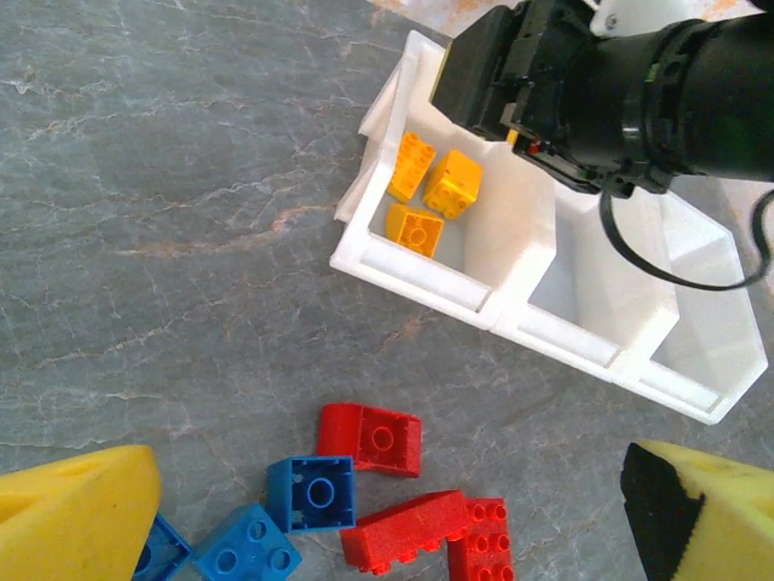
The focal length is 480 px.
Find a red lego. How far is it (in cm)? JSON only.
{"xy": [382, 438], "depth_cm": 26.9}
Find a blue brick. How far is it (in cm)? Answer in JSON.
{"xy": [310, 489], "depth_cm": 21.8}
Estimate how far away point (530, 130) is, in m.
0.214
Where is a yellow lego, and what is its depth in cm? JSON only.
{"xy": [415, 229], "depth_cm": 33.9}
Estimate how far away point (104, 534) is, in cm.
8.1
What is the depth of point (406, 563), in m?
0.264
